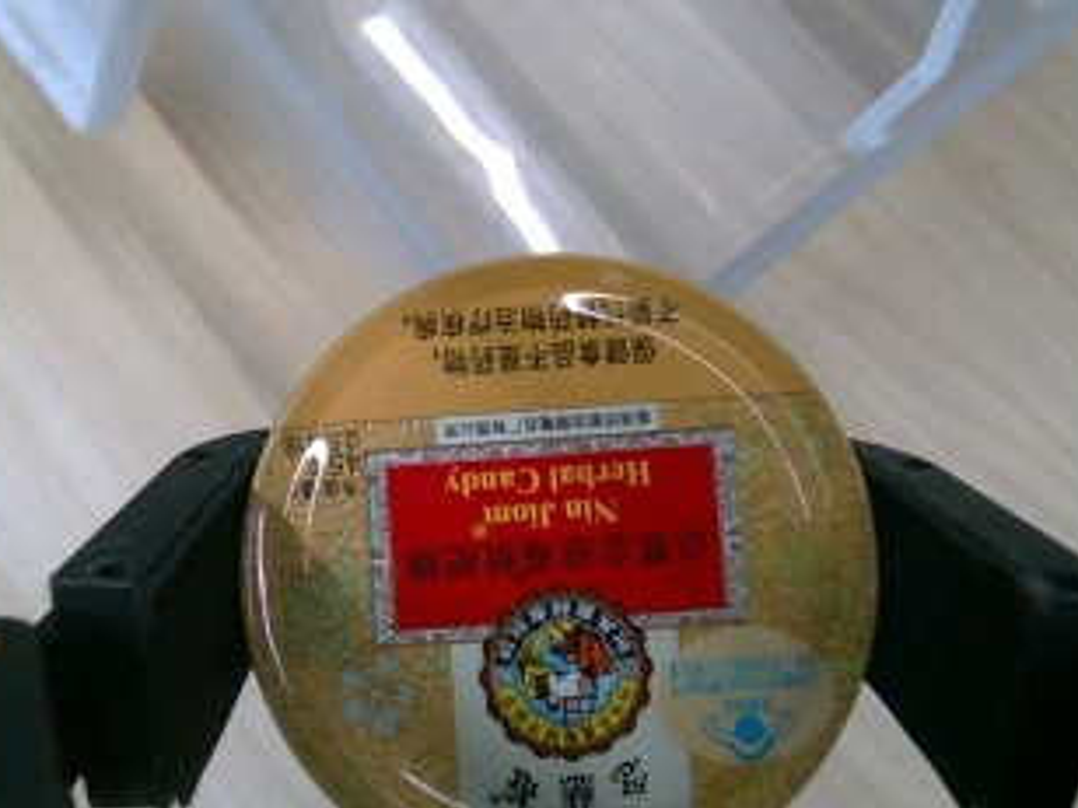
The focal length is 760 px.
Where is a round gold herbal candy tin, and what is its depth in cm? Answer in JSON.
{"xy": [558, 585], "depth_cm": 7.5}
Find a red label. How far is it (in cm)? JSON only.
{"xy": [586, 519], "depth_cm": 7.6}
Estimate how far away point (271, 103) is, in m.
0.242
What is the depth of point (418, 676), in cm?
7.5
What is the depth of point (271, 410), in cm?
22.5
